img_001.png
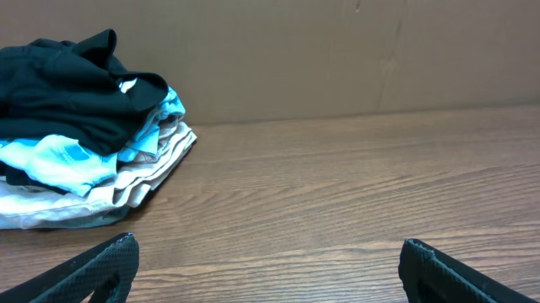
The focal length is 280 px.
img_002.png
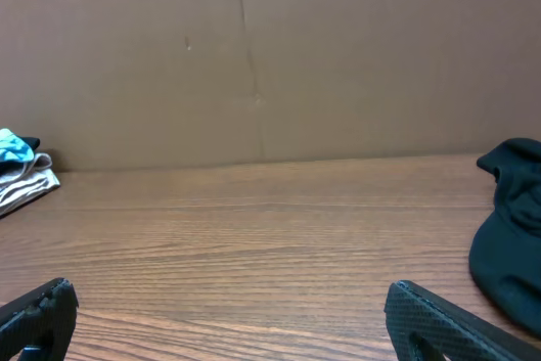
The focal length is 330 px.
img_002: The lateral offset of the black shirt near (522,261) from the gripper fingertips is 27.0 centimeters to the right.
